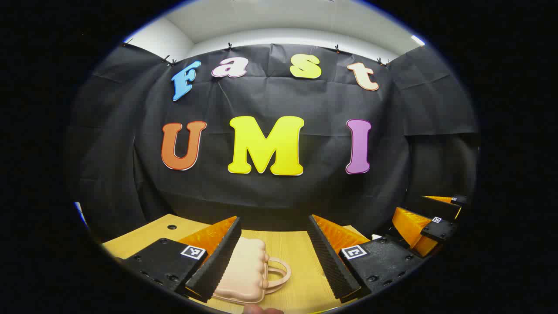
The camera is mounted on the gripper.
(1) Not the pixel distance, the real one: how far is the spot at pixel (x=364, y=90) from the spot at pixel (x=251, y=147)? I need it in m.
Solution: 0.668
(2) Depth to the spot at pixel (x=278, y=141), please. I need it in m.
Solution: 0.518
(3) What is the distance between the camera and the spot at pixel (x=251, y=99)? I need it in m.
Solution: 0.524
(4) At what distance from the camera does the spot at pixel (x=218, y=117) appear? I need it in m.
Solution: 0.516
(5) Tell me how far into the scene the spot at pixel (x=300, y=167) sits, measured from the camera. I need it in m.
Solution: 0.519
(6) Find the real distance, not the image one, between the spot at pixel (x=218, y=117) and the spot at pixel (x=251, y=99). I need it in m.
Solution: 0.163
